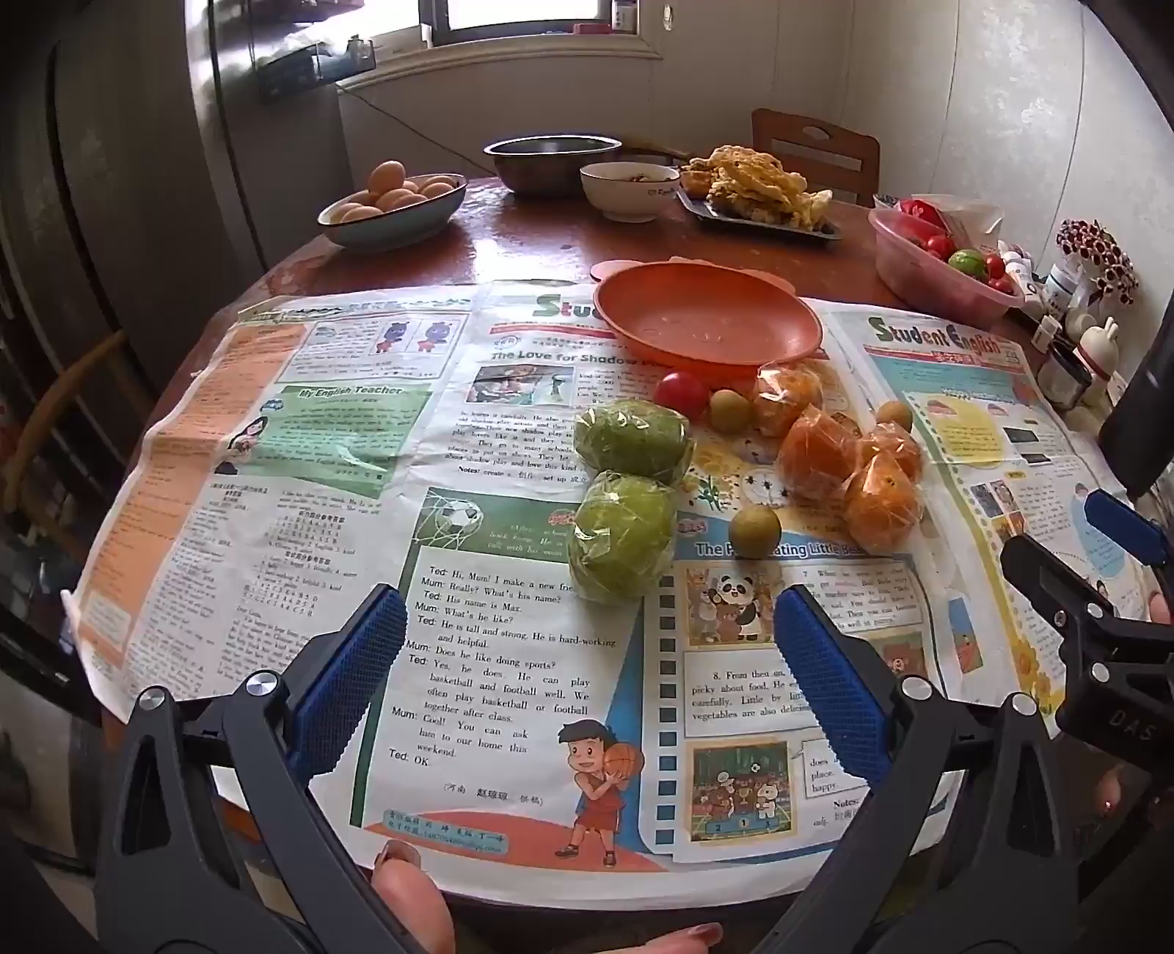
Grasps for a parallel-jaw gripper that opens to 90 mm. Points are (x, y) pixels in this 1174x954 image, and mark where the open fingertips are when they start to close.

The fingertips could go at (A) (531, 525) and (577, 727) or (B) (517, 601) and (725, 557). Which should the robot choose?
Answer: B

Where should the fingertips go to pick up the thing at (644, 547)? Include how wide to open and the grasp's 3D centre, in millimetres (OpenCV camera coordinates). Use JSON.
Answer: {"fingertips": [[550, 536], [696, 575]], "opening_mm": 61, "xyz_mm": [14, 35, 178]}

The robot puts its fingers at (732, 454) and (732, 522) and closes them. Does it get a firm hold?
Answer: No

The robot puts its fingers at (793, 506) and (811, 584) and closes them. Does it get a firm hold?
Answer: No

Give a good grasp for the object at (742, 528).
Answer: [[707, 516], [793, 564]]

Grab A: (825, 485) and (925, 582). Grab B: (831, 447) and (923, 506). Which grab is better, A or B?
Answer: B

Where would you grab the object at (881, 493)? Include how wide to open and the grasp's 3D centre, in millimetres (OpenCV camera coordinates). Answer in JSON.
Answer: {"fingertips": [[825, 528], [914, 553]], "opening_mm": 52, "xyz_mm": [133, 34, 179]}

